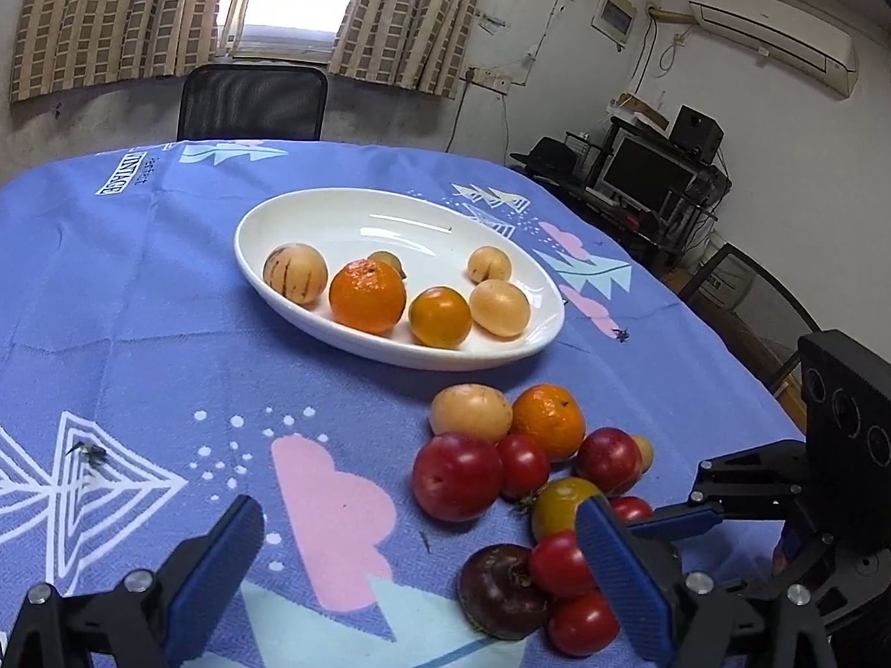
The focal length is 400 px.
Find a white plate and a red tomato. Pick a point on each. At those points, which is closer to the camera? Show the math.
White plate: at (346, 224), depth ~ 34.8 cm
Red tomato: at (525, 464), depth ~ 18.5 cm
Depths: 18.5 < 34.8
Closer: red tomato
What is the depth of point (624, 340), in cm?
35.9
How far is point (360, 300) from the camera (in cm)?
22.2
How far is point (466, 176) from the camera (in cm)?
59.6
